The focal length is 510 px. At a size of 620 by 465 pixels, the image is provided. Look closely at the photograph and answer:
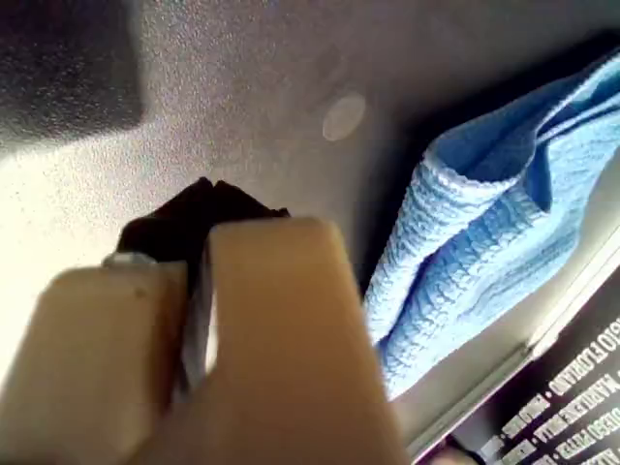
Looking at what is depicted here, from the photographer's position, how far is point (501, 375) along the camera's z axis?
73.4cm
